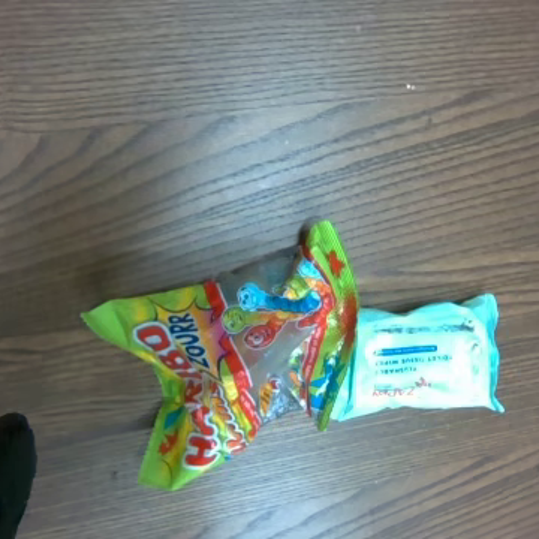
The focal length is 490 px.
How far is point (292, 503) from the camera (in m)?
0.362
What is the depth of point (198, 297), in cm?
29.4
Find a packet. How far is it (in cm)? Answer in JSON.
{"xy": [425, 358], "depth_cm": 33.3}
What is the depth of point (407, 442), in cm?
37.4
